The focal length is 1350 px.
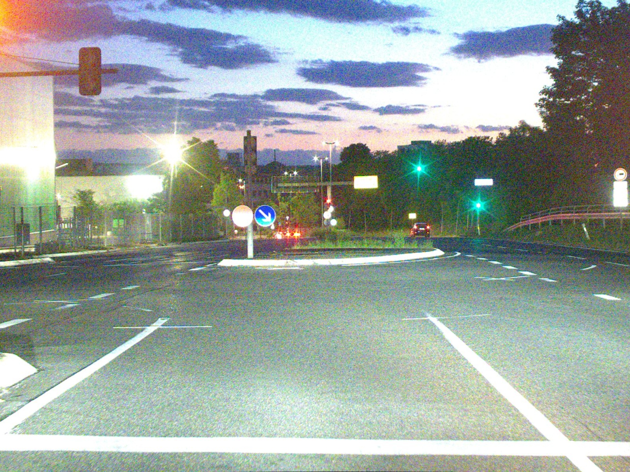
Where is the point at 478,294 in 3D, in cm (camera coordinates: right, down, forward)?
(300, 106, 2466)

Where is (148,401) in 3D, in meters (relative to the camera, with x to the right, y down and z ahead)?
(-1.29, 1.28, 10.52)

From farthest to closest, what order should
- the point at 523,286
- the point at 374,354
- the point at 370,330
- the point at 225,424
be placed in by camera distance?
the point at 523,286 → the point at 370,330 → the point at 374,354 → the point at 225,424

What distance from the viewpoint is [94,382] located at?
11652 mm

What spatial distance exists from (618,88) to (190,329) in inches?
2437

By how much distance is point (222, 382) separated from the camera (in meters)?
11.8

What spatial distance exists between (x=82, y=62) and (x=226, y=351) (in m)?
25.7

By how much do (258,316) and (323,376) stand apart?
7.06 m

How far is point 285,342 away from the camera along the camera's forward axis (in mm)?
15404

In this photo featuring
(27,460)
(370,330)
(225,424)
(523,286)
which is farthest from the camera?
(523,286)

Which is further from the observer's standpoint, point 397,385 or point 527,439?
point 397,385

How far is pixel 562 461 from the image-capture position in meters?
8.14

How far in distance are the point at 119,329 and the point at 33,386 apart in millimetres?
5690

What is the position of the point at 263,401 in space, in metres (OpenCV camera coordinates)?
(-0.40, 1.29, 10.60)

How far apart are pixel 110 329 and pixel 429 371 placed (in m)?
5.48

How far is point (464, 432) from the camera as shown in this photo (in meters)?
9.13

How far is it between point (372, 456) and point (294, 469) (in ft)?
2.33

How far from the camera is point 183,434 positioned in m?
8.93

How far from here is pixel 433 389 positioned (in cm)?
1141

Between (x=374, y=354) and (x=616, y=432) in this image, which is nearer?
(x=616, y=432)

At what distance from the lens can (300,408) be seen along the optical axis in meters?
10.1

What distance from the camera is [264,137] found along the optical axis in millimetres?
38192

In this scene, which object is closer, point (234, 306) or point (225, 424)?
point (225, 424)
